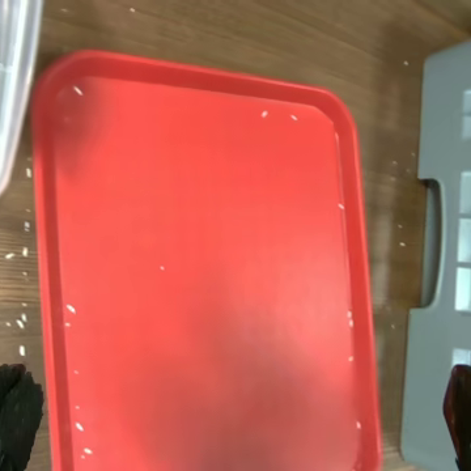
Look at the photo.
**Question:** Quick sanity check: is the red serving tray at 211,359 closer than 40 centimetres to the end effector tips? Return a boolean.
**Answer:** True

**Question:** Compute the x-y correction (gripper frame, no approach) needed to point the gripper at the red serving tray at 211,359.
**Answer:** Left: 2.5 centimetres, down: 17.1 centimetres

